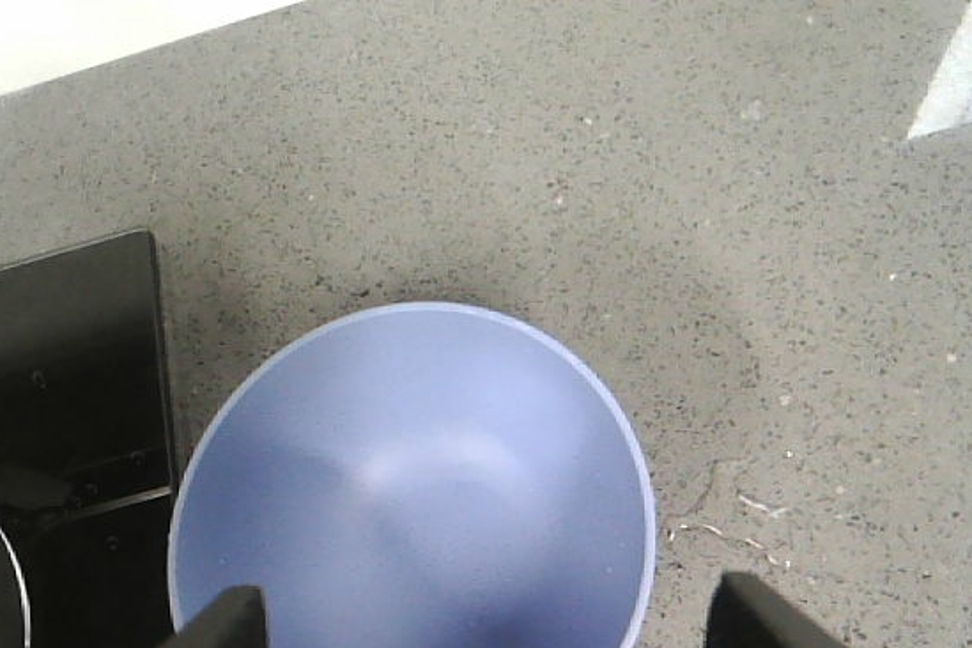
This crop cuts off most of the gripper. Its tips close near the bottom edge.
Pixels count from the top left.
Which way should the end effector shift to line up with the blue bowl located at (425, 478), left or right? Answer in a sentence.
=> The lateral correction needed for the blue bowl is to the left.
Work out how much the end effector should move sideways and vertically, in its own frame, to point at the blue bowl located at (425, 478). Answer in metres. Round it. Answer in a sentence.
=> In the gripper's own frame, pointing the fingers straight at the blue bowl located at (425, 478) calls for a shift of 0.02 m to the left and 0.07 m down.
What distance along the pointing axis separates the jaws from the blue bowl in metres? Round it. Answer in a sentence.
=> The blue bowl lies ahead of the gripper tips, along the gripper axis, by 0.21 m.
